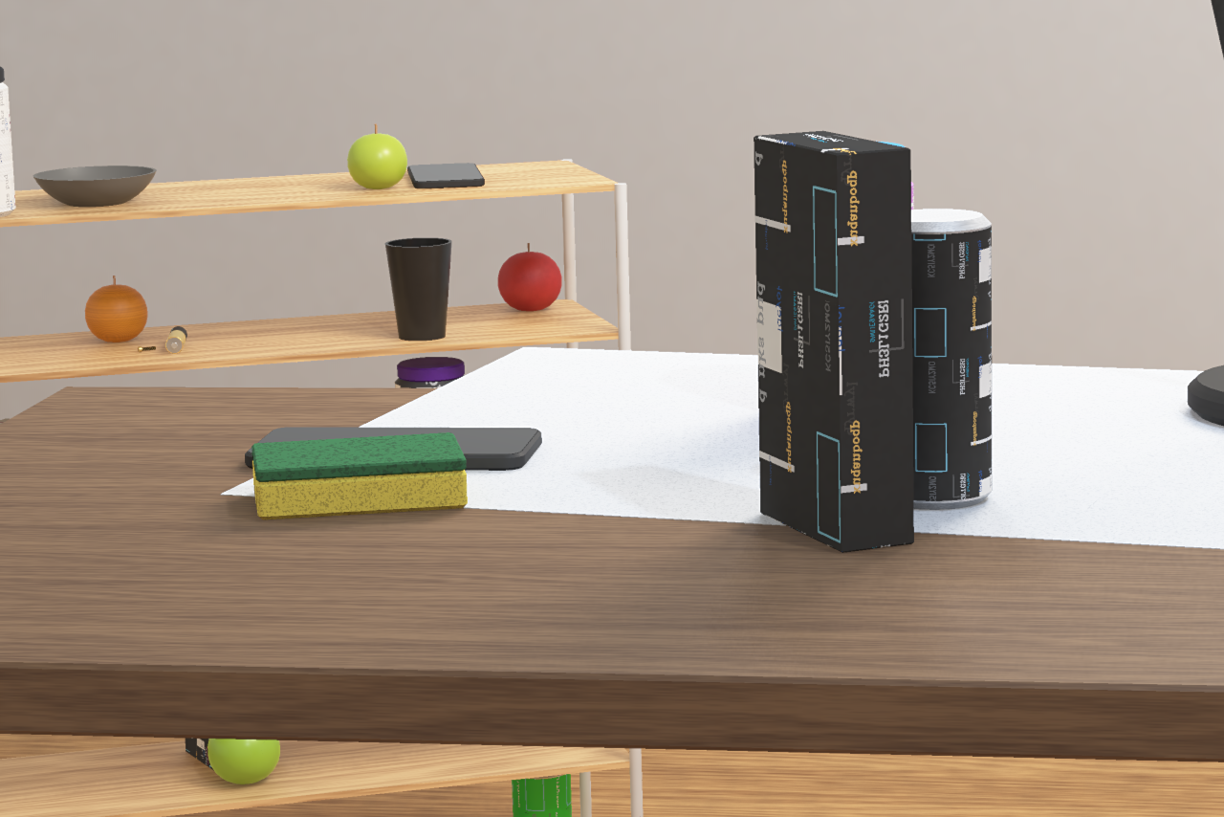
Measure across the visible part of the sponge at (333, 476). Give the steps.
Actual size ≈ 9.9 cm
Edge pixels: (253, 481), (464, 470)
Apparent size = sqrt((464 - 253)^2 + (481 - 470)^2) = 211 px
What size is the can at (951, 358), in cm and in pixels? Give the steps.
Actual size ≈ 13.7 cm
Edge pixels: (951, 209), (952, 508)
Apparent size = sqrt((952 - 951)^2 + (508 - 209)^2) = 299 px
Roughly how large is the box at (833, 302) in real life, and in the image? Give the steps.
Actual size ≈ 18.4 cm
Edge pixels: (832, 133), (835, 549)
Apparent size = sqrt((835 - 832)^2 + (549 - 133)^2) = 416 px
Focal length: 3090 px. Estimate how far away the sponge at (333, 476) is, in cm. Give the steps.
Distance = focal length * actual size / apparent size = 3090 * 9.9 / 211 = 145.0 cm
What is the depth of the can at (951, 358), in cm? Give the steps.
Distance = focal length * actual size / apparent size = 3090 * 13.7 / 299 = 141.6 cm
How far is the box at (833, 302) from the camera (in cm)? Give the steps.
Distance = focal length * actual size / apparent size = 3090 * 18.4 / 416 = 136.7 cm
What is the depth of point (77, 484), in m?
1.535
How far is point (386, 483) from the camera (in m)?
1.449
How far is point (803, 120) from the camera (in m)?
4.792
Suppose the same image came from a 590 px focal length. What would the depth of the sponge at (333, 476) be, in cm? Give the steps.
Distance = focal length * actual size / apparent size = 590 * 9.9 / 211 = 27.7 cm
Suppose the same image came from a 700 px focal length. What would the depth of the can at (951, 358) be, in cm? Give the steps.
Distance = focal length * actual size / apparent size = 700 * 13.7 / 299 = 32.1 cm
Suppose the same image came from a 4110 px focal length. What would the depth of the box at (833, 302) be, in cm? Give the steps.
Distance = focal length * actual size / apparent size = 4110 * 18.4 / 416 = 181.8 cm
